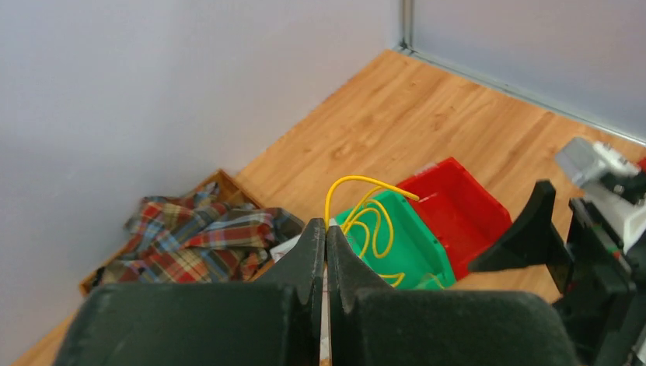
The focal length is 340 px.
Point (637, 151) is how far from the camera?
0.621m
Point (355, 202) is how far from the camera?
0.677m
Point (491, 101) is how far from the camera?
0.761m
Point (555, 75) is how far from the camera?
0.738m
